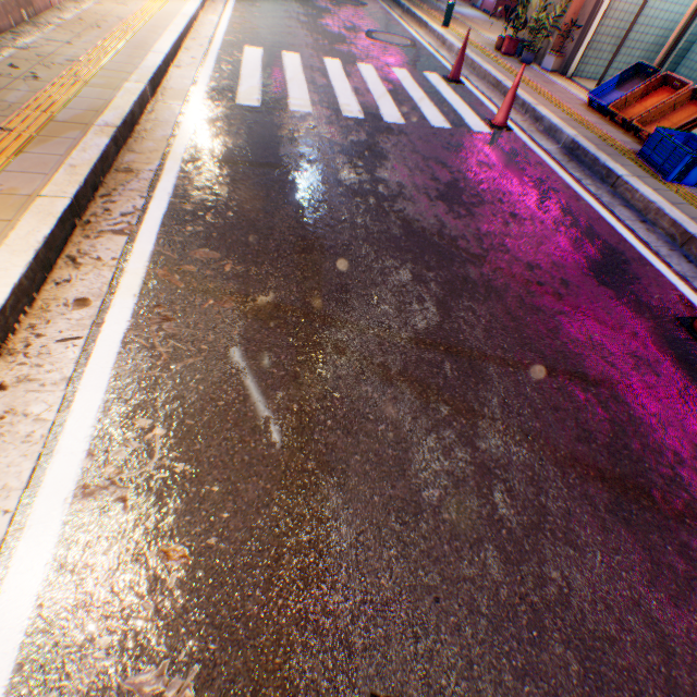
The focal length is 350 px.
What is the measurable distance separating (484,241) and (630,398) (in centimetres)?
194

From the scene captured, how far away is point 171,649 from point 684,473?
299 centimetres

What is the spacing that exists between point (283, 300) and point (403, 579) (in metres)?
1.94

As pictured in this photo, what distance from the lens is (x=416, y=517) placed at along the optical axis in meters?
1.82

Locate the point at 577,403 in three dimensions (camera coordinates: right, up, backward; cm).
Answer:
(161, -39, -245)

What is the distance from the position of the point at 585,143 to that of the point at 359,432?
6242 millimetres

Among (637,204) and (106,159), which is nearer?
(106,159)

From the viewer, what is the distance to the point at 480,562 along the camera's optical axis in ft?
5.68

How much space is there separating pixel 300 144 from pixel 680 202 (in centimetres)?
497

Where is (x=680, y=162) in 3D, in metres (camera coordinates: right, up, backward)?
(4.48, 2.51, -4.70)

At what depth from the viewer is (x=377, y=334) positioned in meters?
2.59

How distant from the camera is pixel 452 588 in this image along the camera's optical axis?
1.64 metres

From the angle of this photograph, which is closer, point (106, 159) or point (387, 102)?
point (106, 159)

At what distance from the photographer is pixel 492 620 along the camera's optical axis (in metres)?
1.59

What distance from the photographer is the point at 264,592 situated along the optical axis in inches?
60.3

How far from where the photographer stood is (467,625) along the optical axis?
156 centimetres

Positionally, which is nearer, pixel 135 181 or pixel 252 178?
pixel 135 181

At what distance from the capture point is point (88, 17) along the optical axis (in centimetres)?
587

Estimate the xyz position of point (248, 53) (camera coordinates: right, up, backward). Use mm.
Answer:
(-1898, 5610, -6637)

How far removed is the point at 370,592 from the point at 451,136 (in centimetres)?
602

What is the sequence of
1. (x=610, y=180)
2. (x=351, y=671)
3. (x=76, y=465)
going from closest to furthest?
1. (x=351, y=671)
2. (x=76, y=465)
3. (x=610, y=180)

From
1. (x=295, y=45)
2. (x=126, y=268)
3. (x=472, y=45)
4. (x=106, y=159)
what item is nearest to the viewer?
(x=126, y=268)

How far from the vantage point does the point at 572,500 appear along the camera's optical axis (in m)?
2.00
